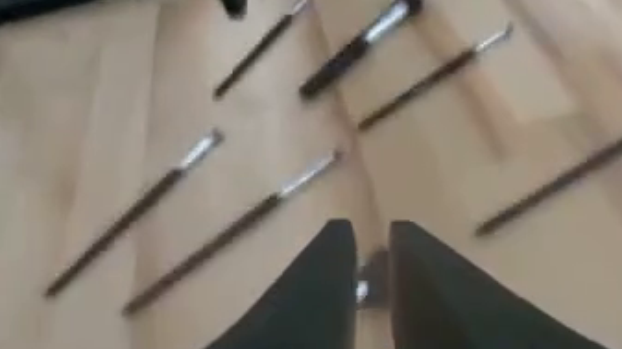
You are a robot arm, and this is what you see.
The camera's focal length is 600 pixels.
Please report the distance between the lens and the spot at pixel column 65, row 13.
22.1 inches
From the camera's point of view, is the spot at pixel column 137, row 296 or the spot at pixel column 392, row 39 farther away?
the spot at pixel column 392, row 39
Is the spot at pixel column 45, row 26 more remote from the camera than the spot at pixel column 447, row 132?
yep
